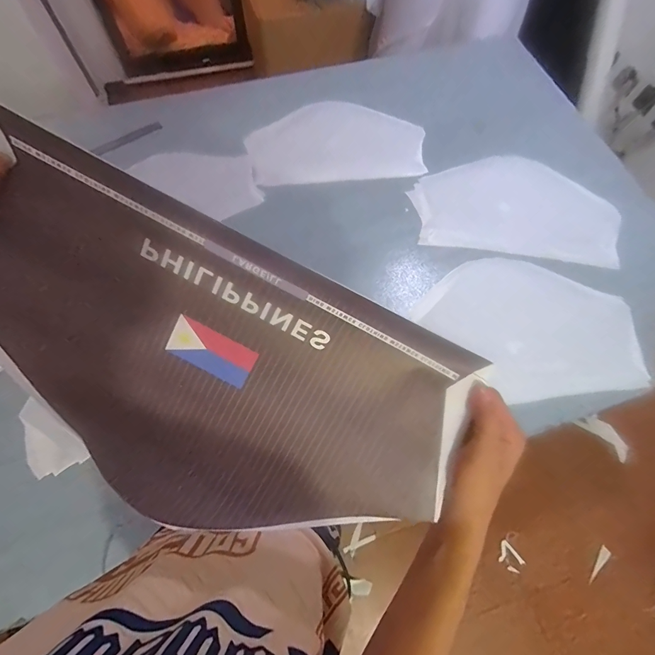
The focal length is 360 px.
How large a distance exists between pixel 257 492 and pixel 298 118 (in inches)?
41.42

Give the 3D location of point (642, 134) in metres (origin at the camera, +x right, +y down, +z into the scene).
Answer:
(1.453, -0.891, 1.649)

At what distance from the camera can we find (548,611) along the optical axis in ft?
3.87

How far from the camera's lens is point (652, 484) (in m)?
1.35

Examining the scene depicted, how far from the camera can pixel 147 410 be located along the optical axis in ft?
1.08

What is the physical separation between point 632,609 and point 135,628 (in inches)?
63.92

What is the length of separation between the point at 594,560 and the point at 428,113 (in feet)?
5.25

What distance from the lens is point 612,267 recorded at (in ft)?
2.98

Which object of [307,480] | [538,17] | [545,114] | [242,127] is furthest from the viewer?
[538,17]

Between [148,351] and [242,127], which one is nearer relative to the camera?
[148,351]

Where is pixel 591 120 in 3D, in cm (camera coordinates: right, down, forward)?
(132.9, -104.3, 180.0)

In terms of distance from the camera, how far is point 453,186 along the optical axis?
3.264ft

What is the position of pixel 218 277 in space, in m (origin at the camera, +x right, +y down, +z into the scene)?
(-0.090, -0.041, 0.294)

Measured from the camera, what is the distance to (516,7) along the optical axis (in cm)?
158.4

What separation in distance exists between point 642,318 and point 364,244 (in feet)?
2.27

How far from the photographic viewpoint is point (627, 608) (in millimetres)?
1177

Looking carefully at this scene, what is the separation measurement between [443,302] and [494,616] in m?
1.11

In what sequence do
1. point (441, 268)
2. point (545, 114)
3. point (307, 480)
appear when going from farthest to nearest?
point (545, 114), point (441, 268), point (307, 480)

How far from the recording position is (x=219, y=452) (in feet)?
1.07

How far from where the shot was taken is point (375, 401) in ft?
1.02

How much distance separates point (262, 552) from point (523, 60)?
4.393 ft

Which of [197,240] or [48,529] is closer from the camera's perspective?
[197,240]

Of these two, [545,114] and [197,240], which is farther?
[545,114]
